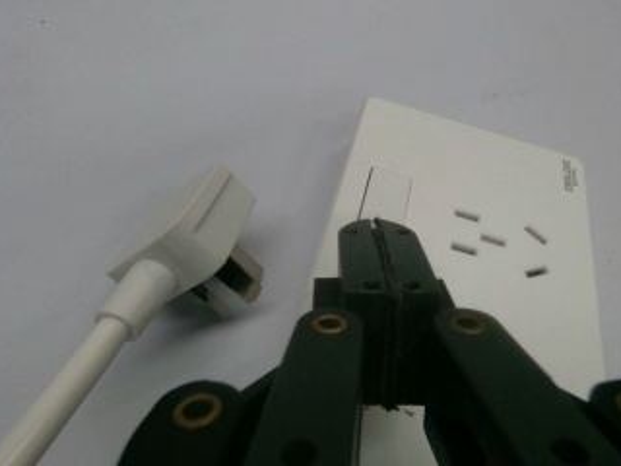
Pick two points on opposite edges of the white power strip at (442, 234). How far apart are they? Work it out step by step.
Actual size ≈ 8.3 cm
Endpoints: (336, 200), (592, 282)
Apparent size = sqrt((592 - 336)^2 + (282 - 200)^2) = 269 px
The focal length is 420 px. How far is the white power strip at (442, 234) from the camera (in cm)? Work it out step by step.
Distance = focal length * actual size / apparent size = 420 * 8.3 / 269 = 13.0 cm
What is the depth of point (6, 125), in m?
0.15
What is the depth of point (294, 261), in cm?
14.3
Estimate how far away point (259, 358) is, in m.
0.12
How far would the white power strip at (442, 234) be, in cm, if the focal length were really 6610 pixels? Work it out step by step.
Distance = focal length * actual size / apparent size = 6610 * 8.3 / 269 = 204.0 cm
